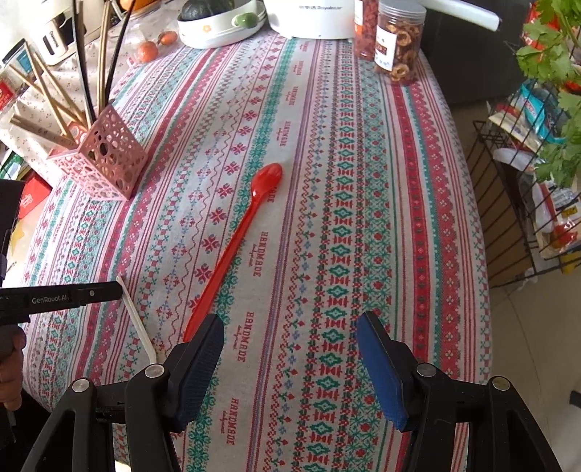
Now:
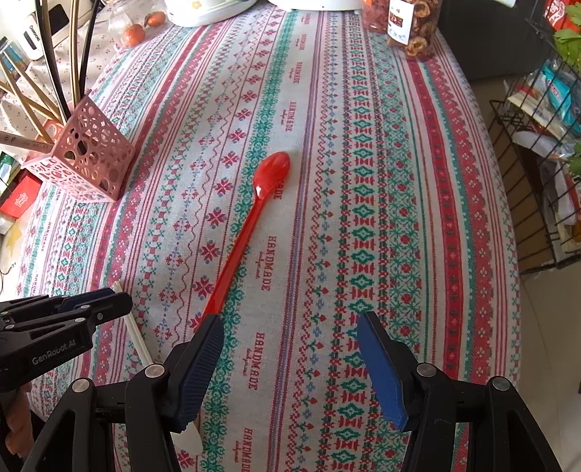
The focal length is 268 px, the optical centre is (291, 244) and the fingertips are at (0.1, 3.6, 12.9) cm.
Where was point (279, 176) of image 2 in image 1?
[272, 183]
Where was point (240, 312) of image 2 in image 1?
[234, 294]
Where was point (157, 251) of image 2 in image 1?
[164, 243]
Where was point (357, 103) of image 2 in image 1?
[343, 123]
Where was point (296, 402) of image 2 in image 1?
[279, 373]
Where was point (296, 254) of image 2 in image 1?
[284, 247]
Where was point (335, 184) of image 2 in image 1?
[319, 190]
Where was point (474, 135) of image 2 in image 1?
[446, 149]
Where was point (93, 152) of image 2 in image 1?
[112, 154]
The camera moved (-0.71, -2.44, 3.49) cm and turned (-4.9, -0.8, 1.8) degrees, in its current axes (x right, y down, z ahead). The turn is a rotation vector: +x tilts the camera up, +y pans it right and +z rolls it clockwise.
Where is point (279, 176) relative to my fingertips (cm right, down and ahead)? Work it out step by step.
In image 1: (272, 183)
Lens distortion: small
Corrected for the turn = (272, 183) rotated by (4.9, 0.8, -1.8) degrees = (273, 159)
Shift in y = 159 − 176 = -17 px
Pixels from centre = 159 − 244 = -85 px
Depth = (focal length × move down − pixels from centre × move ahead) / shift = (268 × (-2.44) − (-85) × 3.49) / (-17) = (-653.92 − (-296.65)) / (-17) = -357.27 / (-17) = 21.0 cm
Right of the camera ≈ -1.0 cm
Down from the camera ≈ -5.5 cm
From the fingertips = (right, down, depth) − fingertips = (-1.0, -5.5, 21.0) − (0.1, 3.6, 12.9) = (-1.1, -9.1, 8.1) cm
If I closed now, would that point be between the fingertips? no
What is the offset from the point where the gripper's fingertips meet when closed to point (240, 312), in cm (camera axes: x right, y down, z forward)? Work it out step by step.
In image 1: (234, 294)
Lens distortion: small
Corrected for the turn = (234, 294) rotated by (4.9, 0.8, -1.8) degrees = (240, 272)
Shift in y = 272 − 312 = -40 px
Pixels from centre = 272 − 244 = 28 px
Depth = (focal length × move down − pixels from centre × move ahead) / shift = (268 × (-2.44) − 28 × 3.49) / (-40) = (-653.92 − 97.72) / (-40) = -751.64 / (-40) = 18.8 cm
Right of the camera ≈ -3.7 cm
Down from the camera ≈ 5.0 cm
From the fingertips = (right, down, depth) − fingertips = (-3.7, 5.0, 18.8) − (0.1, 3.6, 12.9) = (-3.8, 1.4, 5.9) cm
If I closed now, would that point be between the fingertips? no
